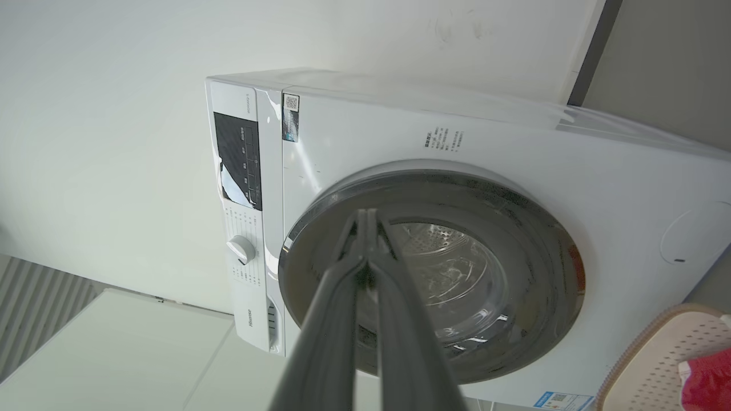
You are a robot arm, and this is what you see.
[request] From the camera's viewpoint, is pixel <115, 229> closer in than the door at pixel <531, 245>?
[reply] no
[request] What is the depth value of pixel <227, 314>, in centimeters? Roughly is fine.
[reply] Looks like 140cm.
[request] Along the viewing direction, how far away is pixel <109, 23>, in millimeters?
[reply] It's 918mm away.
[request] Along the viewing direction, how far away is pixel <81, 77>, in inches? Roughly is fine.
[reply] I'd say 40in.
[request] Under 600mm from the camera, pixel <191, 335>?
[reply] no
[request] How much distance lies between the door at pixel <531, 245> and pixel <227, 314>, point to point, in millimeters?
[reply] Roughly 1449mm.
